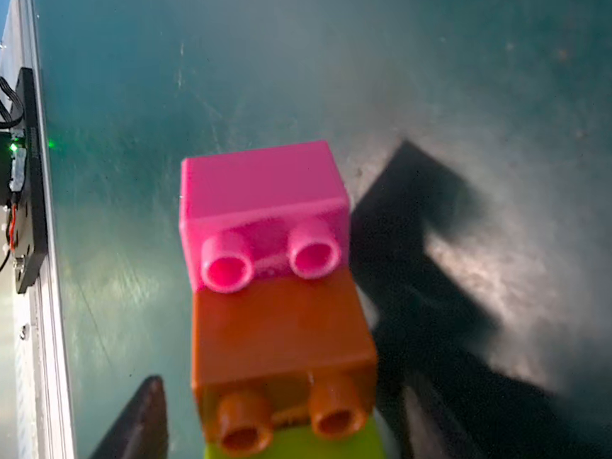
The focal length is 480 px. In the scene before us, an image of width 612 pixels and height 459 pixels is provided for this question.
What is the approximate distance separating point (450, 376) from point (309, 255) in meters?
0.035

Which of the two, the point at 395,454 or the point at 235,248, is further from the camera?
the point at 395,454

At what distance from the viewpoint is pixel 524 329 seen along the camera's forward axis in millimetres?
86

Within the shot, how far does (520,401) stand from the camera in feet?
0.285

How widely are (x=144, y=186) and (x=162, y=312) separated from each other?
0.171ft

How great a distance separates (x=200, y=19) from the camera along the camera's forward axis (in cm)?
16.6

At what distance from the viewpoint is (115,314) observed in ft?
0.750

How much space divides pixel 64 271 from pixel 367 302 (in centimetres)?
25.5

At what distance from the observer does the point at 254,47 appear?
5.51 inches

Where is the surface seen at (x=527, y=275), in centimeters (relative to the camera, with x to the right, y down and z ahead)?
(3.7, 0.6, 8.5)

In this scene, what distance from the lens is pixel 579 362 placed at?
8.0cm

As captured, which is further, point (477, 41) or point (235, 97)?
point (235, 97)

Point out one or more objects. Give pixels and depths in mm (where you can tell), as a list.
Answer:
- pink brick (261, 210): 82 mm
- orange brick (285, 350)

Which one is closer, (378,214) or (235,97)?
(378,214)

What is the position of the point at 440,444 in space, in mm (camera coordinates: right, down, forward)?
(19, 28, 74)

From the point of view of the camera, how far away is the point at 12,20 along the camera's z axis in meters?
0.523

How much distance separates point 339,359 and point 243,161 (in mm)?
38

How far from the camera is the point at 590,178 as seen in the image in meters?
0.076
